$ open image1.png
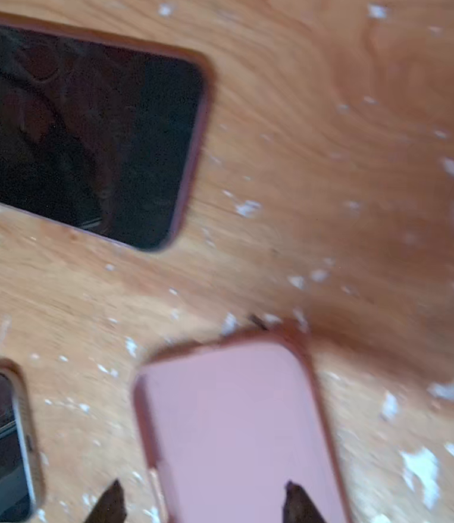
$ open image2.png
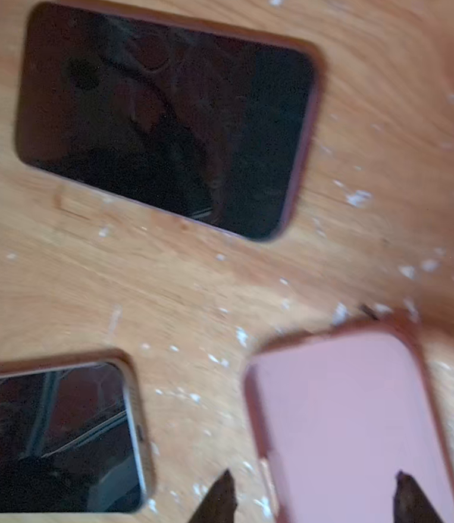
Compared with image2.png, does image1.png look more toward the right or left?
right
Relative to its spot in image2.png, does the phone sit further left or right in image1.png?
left
